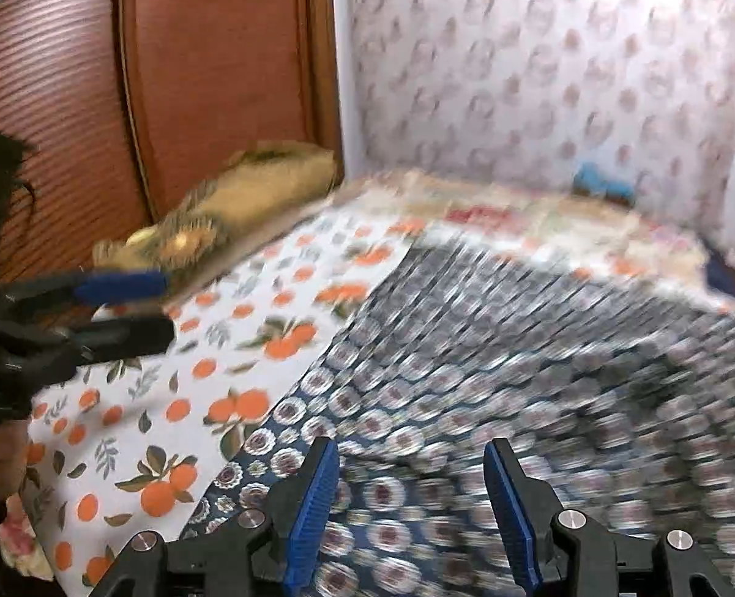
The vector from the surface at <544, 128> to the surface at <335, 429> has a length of 2.03 m.
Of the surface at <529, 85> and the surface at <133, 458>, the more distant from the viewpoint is the surface at <529, 85>.
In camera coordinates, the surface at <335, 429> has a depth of 0.21 m.
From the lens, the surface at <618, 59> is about 1.34 m away.
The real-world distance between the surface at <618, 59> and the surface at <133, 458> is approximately 2.21 m.
